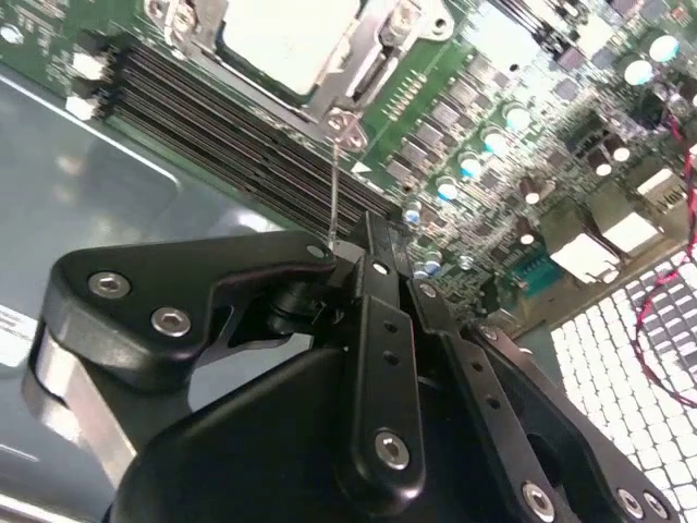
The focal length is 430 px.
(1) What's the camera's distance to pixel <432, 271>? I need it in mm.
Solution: 222 millimeters
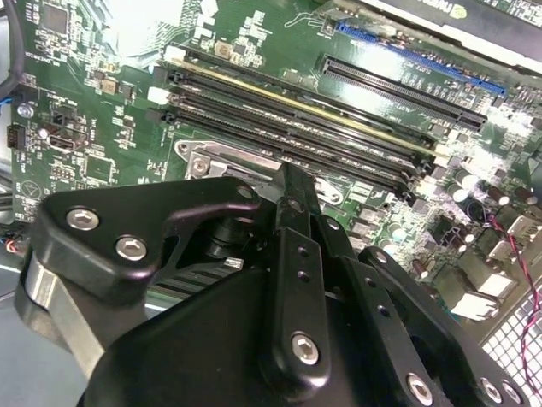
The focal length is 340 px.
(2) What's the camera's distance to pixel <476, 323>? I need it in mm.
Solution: 219 millimeters
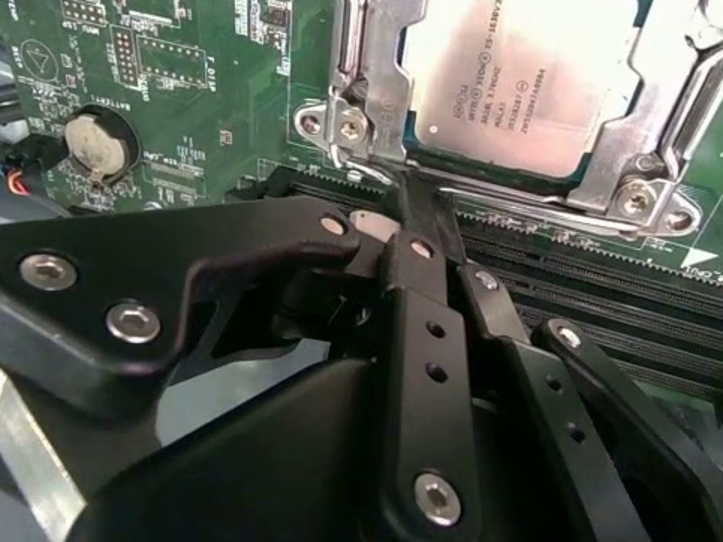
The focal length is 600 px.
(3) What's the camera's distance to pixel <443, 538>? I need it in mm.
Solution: 63 millimeters
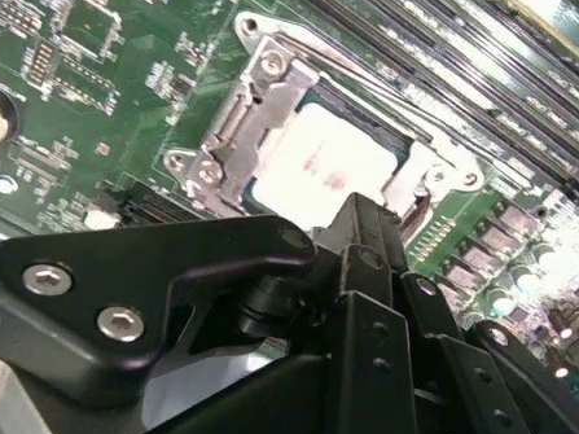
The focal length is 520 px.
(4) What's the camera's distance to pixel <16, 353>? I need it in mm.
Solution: 72 millimeters
